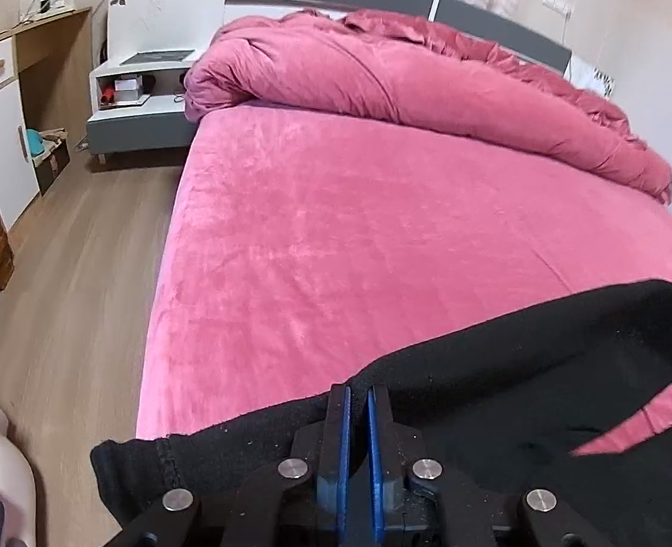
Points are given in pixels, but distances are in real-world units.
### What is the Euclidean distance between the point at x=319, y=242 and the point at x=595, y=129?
98.9 cm

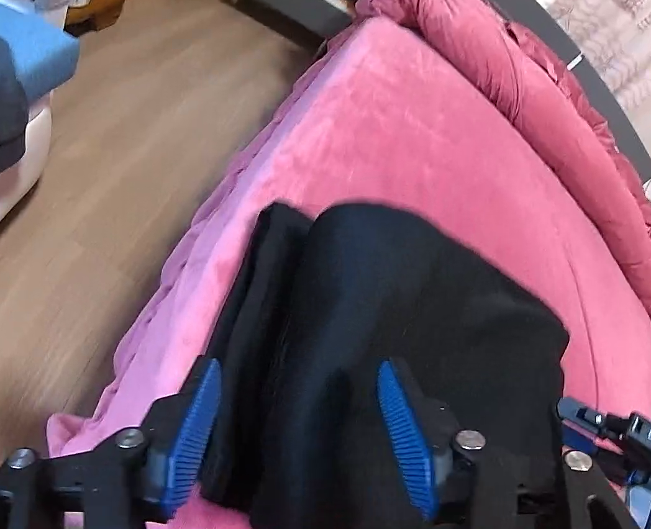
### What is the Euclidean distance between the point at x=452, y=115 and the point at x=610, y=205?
71.3 cm

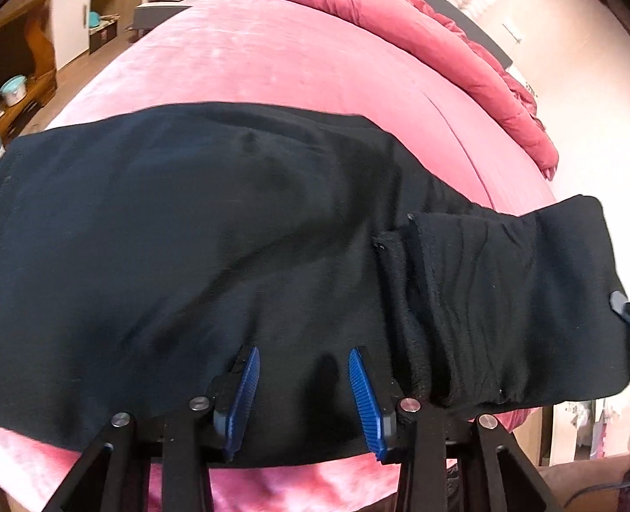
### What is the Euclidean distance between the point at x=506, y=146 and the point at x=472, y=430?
85.9 cm

